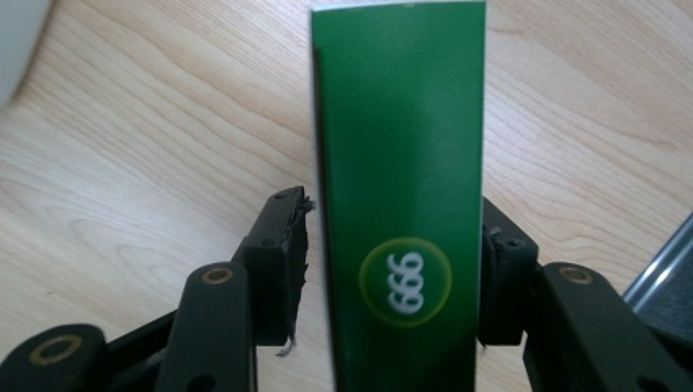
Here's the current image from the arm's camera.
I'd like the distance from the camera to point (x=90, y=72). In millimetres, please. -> About 188 millimetres.
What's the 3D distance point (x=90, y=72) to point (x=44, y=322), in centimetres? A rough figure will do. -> About 15 centimetres.
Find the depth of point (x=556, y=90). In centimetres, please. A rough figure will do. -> About 19 centimetres.
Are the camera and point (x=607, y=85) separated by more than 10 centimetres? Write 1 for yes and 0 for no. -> 1
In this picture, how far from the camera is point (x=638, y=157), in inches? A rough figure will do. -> About 8 inches.
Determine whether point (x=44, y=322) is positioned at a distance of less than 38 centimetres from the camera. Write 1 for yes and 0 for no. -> 1
